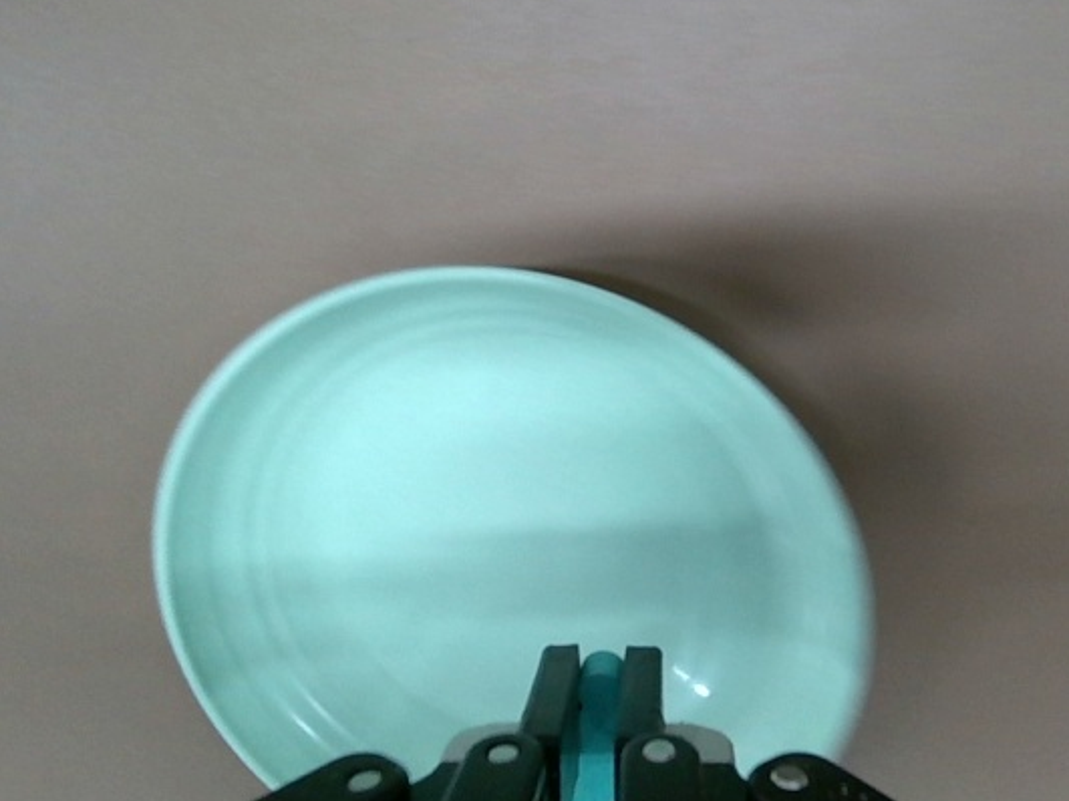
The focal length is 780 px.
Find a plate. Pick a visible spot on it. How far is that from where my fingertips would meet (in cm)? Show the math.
Where the fingertips would meet: at (599, 692), depth ≈ 16.4 cm
Plate: at (451, 469), depth ≈ 22.2 cm
Forward = object depth - fingertip depth = 22.2 - 16.4 = 5.8 cm
Right of the fingertips ≈ -4.6 cm
Down from the fingertips ≈ -4.2 cm
Straight-line distance = sqrt(forward^2 + right^2 + down^2) = sqrt(5.8^2 + (-4.6)^2 + (-4.2)^2) = 8.5 cm
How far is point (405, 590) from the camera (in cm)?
23.6
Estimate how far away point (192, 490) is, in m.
0.211
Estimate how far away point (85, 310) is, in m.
0.223
